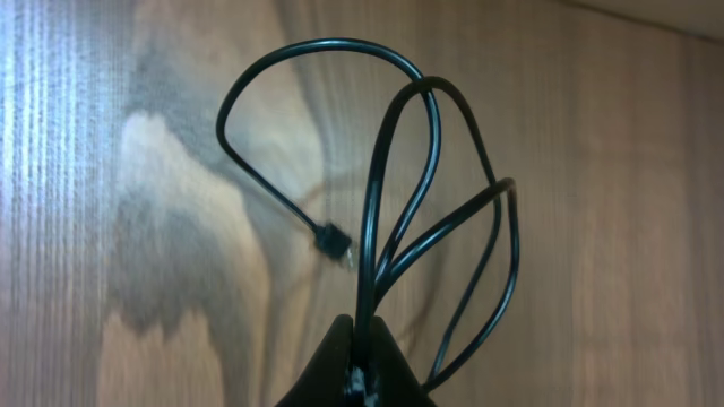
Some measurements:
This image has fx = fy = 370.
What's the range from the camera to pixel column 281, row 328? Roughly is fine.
About 8 inches

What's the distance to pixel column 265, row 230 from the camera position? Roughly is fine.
About 8 inches

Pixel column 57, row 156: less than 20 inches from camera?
Yes

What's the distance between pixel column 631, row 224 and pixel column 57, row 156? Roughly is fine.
About 14 inches

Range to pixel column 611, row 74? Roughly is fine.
About 10 inches

